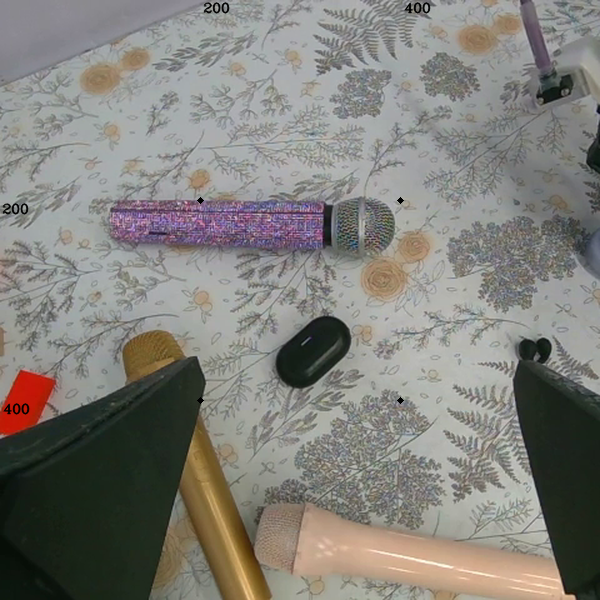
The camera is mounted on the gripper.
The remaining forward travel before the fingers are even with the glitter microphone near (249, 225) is 253mm.
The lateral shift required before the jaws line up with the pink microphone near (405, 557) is 31mm right.
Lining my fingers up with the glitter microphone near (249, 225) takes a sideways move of 91mm left.
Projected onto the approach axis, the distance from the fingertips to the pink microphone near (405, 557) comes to 21mm.
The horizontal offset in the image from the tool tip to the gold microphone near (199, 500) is 113mm left.
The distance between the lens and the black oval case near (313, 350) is 422mm.
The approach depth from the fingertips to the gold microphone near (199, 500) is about 55mm.
